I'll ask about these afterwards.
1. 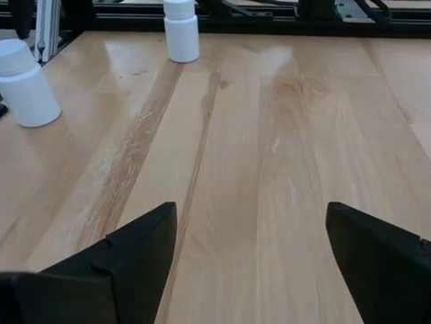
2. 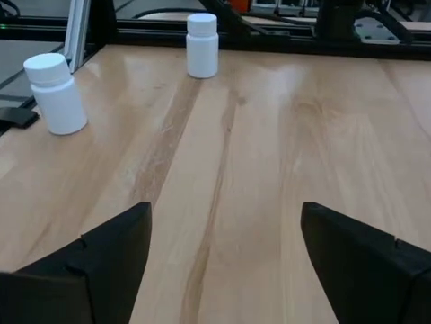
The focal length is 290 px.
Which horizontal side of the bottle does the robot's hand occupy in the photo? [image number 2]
right
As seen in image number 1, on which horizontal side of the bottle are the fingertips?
right
